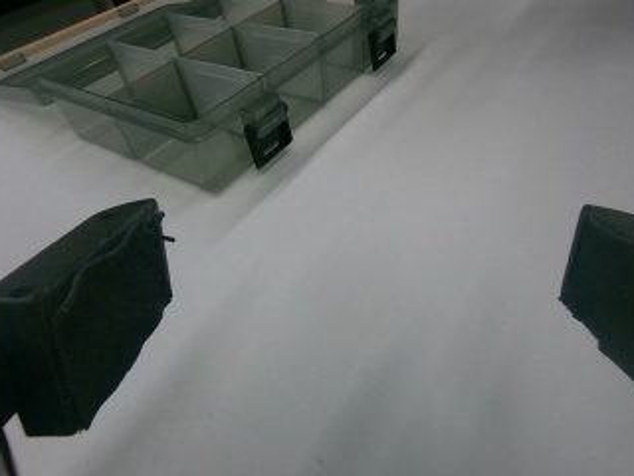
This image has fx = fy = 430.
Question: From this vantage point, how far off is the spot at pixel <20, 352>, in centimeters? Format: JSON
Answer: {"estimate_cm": 6.5}

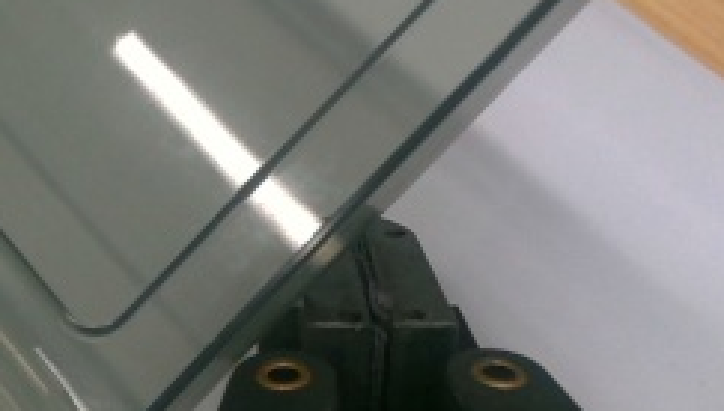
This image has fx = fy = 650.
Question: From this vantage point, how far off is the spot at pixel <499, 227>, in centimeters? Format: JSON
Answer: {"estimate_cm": 13.0}

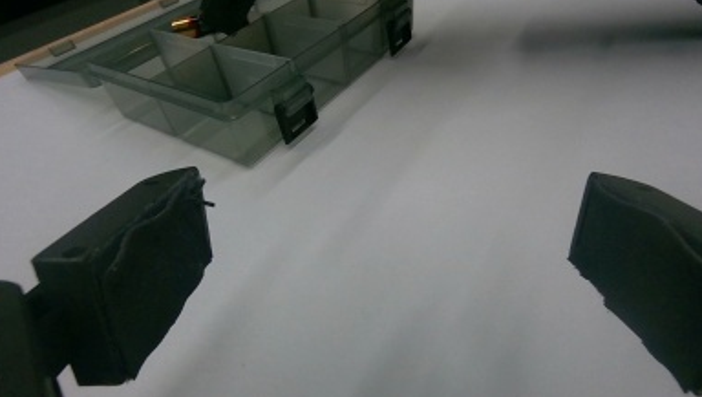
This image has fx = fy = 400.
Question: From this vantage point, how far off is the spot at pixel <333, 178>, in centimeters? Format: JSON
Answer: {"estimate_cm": 20.8}

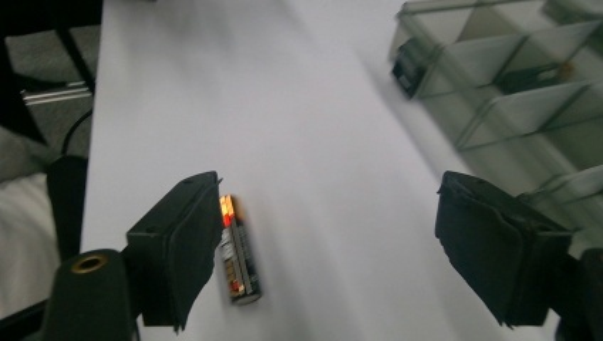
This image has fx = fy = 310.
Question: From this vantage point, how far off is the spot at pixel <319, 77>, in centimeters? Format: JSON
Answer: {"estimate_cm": 22.6}

